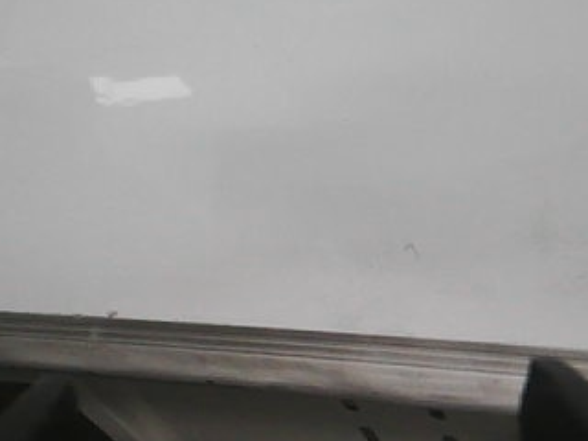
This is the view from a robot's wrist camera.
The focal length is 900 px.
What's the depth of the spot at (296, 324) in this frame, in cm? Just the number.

27.5

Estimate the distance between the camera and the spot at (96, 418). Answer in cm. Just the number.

48.8

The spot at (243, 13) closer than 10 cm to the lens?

no

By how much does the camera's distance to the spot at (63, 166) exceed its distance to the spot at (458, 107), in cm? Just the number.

5.7

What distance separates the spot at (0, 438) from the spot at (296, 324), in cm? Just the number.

18.3

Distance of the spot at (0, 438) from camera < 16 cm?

yes

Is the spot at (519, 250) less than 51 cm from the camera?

yes

